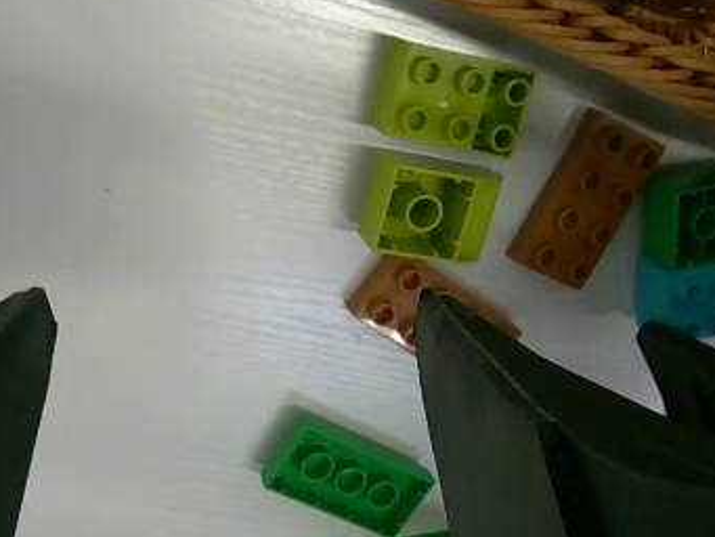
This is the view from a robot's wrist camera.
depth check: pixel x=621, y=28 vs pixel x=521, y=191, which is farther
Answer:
Pixel x=521, y=191
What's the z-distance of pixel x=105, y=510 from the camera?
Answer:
316 millimeters
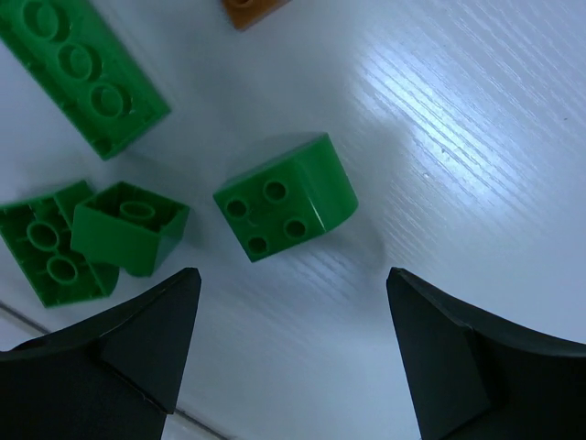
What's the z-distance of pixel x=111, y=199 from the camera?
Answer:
141 millimeters
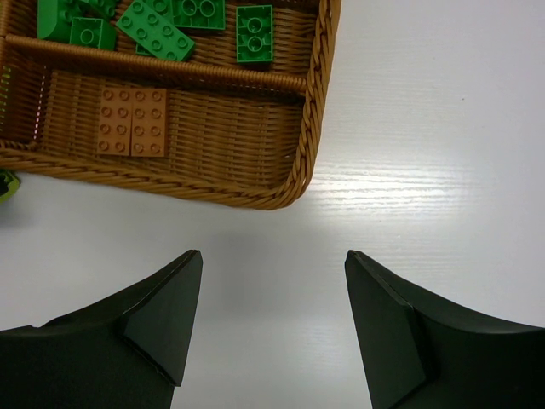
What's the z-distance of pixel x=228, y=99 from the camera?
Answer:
316 millimeters
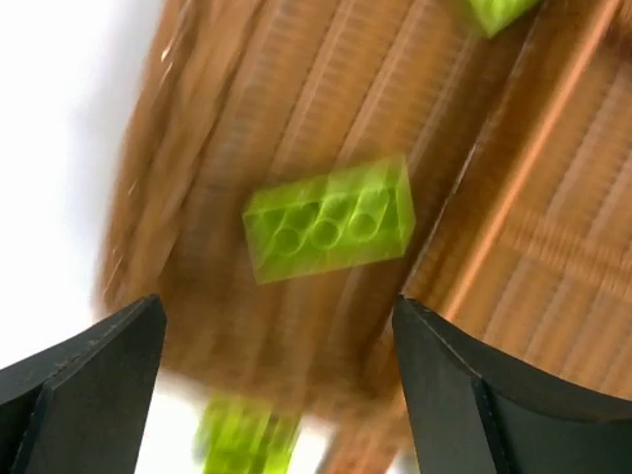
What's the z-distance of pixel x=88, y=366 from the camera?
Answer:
95 millimeters
